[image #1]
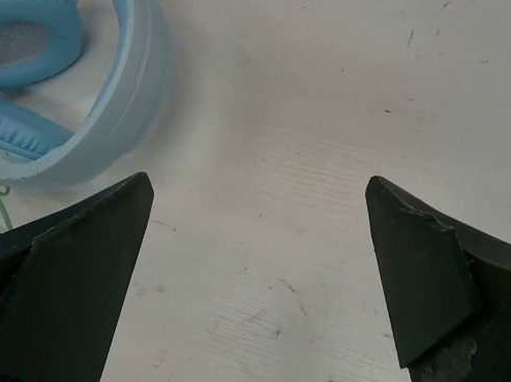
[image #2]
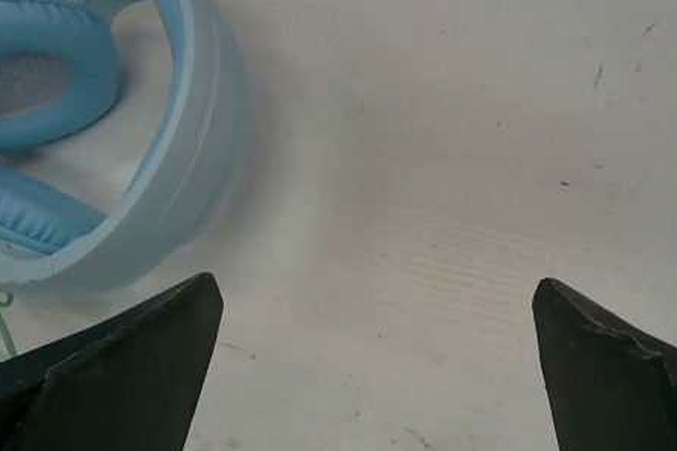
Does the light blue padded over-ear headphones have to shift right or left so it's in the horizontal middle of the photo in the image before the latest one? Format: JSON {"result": "right"}
